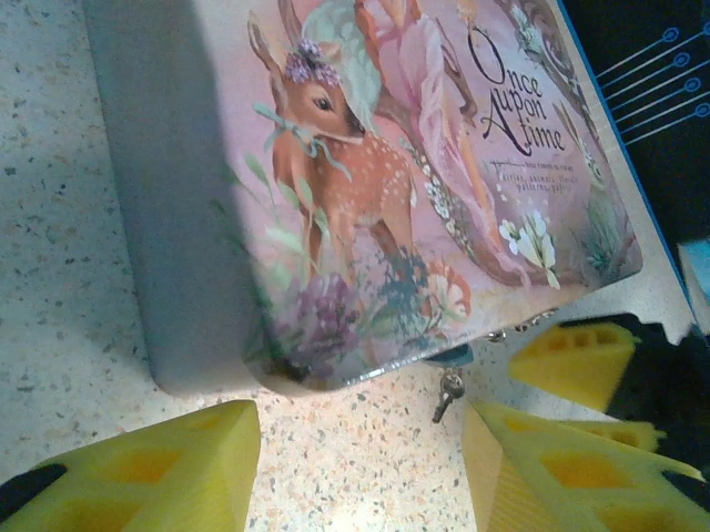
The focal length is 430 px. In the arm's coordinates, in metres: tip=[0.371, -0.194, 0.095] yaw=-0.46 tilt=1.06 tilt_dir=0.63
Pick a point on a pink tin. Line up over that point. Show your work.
Pink tin: pixel (366, 166)
Going straight down, the gripper lands at: (360, 423)
Offset right in the picture ≈ -0.002 m
Offset up in the picture ≈ 0.064 m
Picture right, in the arm's axes = (cos(yaw), sin(yaw)) = (cos(-0.46), sin(-0.46)) = (0.896, -0.444)
Picture up, in the arm's axes = (-sin(yaw), cos(yaw)) = (0.444, 0.896)
Move = offset right × picture right + offset up × picture up = -0.002 × (0.896, -0.444) + 0.064 × (0.444, 0.896) = (0.027, 0.058) m
Target = tip + move = (0.371, -0.194) + (0.027, 0.058) = (0.398, -0.136) m
Length of the move = √(0.027² + 0.058²) = 0.064 m
Lined up already (within 0.02 m)? 0.064 ≥ 0.02, so no
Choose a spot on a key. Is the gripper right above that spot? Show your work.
Key: pixel (447, 394)
Going straight down, the gripper lands at: (360, 423)
Offset right in the picture ≈ 0.128 m
Offset up in the picture ≈ 0.025 m
Picture right, in the arm's axes = (cos(yaw), sin(yaw)) = (cos(-0.46), sin(-0.46)) = (0.896, -0.444)
Picture up, in the arm's axes = (-sin(yaw), cos(yaw)) = (0.444, 0.896)
Move = offset right × picture right + offset up × picture up = 0.128 × (0.896, -0.444) + 0.025 × (0.444, 0.896) = (0.126, -0.034) m
Target = tip + move = (0.371, -0.194) + (0.126, -0.034) = (0.497, -0.228) m
Length of the move = √(0.126² + (-0.034)²) = 0.131 m
Lined up (within 0.02 m)? 0.131 ≥ 0.02, so no
